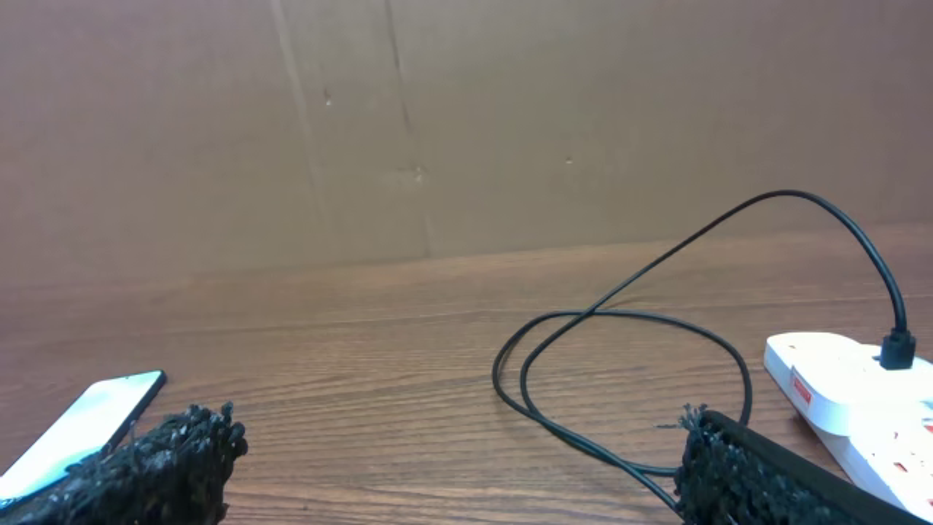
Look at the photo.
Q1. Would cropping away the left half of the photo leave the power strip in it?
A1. Yes

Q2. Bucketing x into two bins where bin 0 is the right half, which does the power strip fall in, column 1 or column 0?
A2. Column 0

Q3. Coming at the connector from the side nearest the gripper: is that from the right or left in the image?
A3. Left

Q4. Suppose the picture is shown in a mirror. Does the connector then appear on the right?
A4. No

